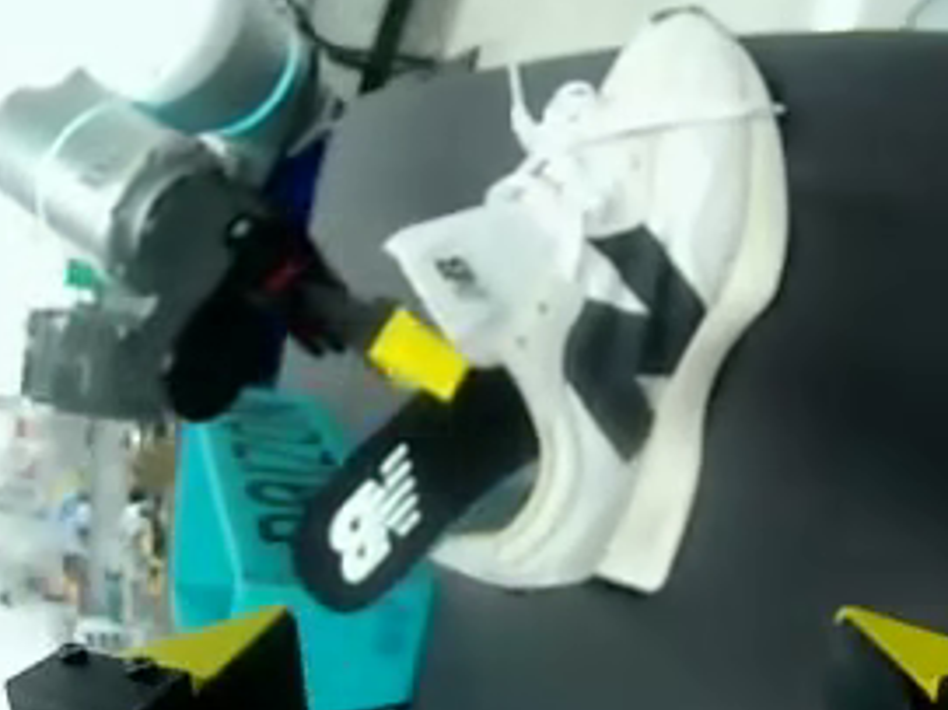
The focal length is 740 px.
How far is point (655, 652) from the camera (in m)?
0.352
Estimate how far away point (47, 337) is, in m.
2.269
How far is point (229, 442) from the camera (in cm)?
65.4
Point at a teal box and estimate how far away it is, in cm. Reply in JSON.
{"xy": [253, 463], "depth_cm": 63.5}
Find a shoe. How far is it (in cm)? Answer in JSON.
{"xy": [617, 264], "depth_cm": 31.6}
